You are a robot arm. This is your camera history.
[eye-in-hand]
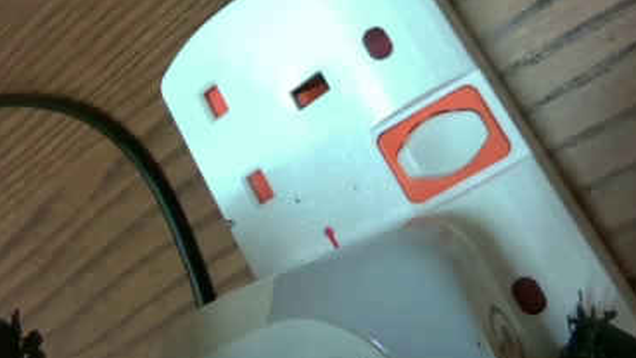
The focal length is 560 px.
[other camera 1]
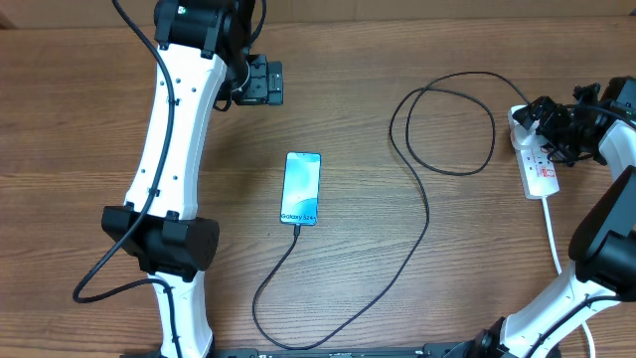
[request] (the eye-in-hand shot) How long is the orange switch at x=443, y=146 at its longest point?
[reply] 0.022m.
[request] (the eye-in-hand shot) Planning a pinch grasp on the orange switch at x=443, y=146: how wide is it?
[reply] 0.015m.
